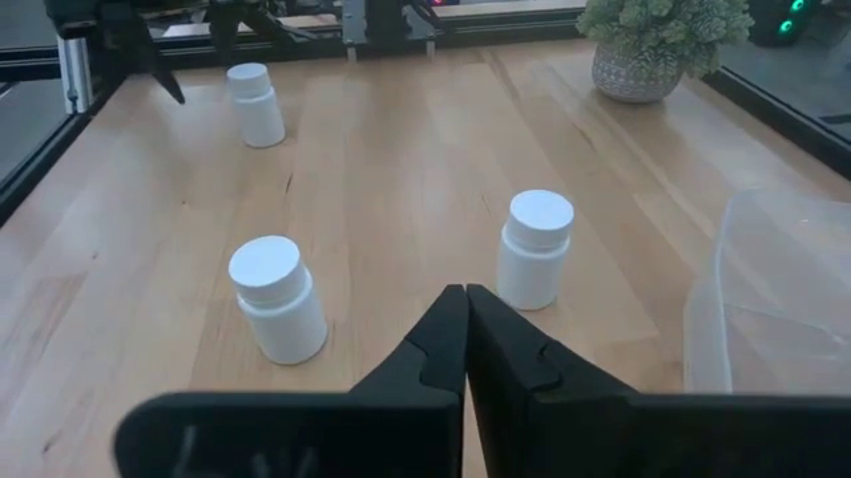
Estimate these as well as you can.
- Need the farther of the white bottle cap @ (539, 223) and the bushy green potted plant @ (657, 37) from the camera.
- the bushy green potted plant
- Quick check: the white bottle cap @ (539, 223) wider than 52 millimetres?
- no
